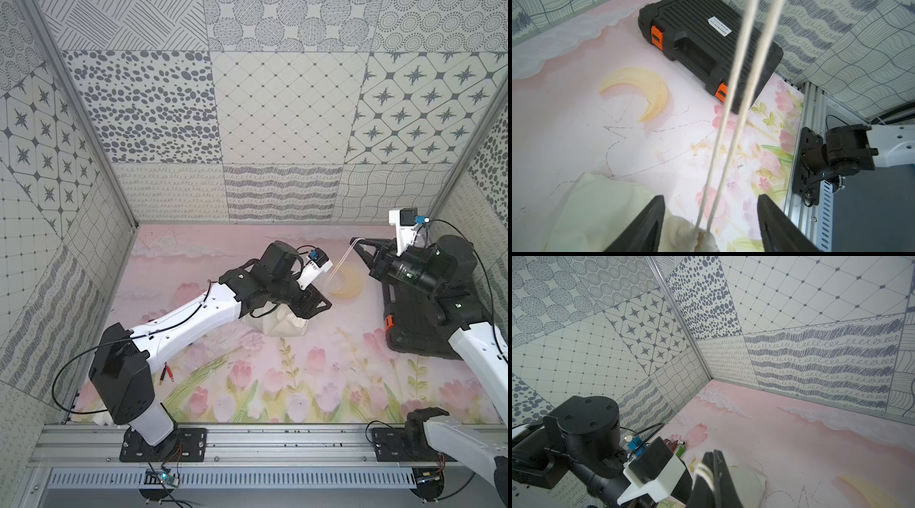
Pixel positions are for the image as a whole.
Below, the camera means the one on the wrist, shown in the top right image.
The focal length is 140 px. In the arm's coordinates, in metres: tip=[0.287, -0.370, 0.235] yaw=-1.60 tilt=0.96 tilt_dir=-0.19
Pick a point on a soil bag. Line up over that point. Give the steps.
Soil bag: at (599, 207)
Going straight down, the gripper lands at: (686, 201)
Offset right in the picture ≈ -0.152 m
Offset up in the picture ≈ -0.009 m
Picture right, in the arm's axes = (cos(yaw), sin(yaw)) = (cos(-1.60), sin(-1.60)) = (-0.029, -1.000)
Picture up, in the arm's axes = (-sin(yaw), cos(yaw)) = (1.000, -0.029)
Move = offset right × picture right + offset up × picture up = -0.152 × (-0.029, -1.000) + (-0.009) × (1.000, -0.029) = (-0.005, 0.152) m
New position = tip + move = (0.287, -0.370) + (-0.005, 0.152) = (0.282, -0.218) m
Length of the move = √((-0.005)² + 0.152²) = 0.152 m
Lined up before the move (within 0.02 m)? 0.152 ≥ 0.02, so no
